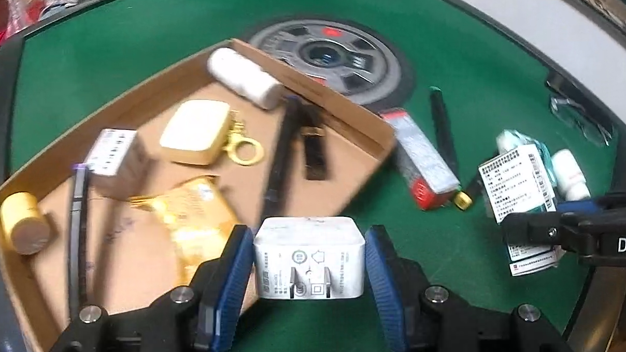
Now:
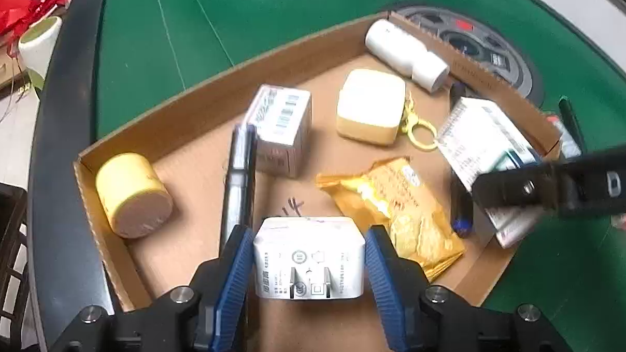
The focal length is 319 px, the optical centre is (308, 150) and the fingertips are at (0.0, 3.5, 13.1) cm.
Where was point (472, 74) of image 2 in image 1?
[305, 86]
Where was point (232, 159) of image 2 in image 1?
[74, 193]
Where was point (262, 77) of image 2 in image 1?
[112, 121]
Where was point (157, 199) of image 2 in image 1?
[37, 225]
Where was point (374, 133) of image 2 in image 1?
[192, 157]
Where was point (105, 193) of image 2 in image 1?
[5, 223]
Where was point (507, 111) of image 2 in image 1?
[340, 116]
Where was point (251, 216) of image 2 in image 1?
[85, 235]
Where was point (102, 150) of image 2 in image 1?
[5, 191]
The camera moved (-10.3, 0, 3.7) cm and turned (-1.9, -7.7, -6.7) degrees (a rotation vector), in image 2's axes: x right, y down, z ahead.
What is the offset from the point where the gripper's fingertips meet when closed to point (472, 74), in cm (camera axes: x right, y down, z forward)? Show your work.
In image 1: (305, 86)
Lens distortion: too large to triangulate
Estimated depth ≈ 25.1 cm
Right of the camera ≈ 14.6 cm
Down from the camera ≈ -6.7 cm
From the fingertips = (right, down, depth) − fingertips = (14.6, -6.7, 25.1) − (0.0, 3.5, 13.1) = (14.6, -10.2, 12.0) cm
Between the fingers? no
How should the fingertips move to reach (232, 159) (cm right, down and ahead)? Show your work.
In image 1: (74, 193)
Lens distortion: too large to triangulate
Estimated depth ≈ 16.2 cm
Right of the camera = (x − centre x) × depth ÷ focal length = (232 − 308) × 16.2 ÷ 319 = -3.9 cm
Down from the camera = (y − centre y) × depth ÷ focal length = (159 − 150) × 16.2 ÷ 319 = 0.5 cm
From the fingertips = (right, down, depth) − fingertips = (-3.9, 0.5, 16.2) − (0.0, 3.5, 13.1) = (-3.9, -3.0, 3.1) cm
Between the fingers? no
